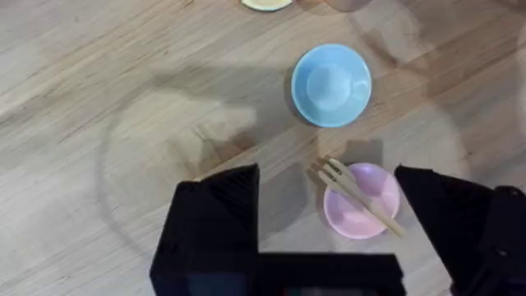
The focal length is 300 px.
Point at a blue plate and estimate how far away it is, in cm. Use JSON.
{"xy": [330, 85], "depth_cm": 29.7}
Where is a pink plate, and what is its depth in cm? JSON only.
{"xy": [355, 220], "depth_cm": 31.4}
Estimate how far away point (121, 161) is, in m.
0.292
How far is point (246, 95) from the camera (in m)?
0.295
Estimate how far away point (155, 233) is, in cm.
30.2
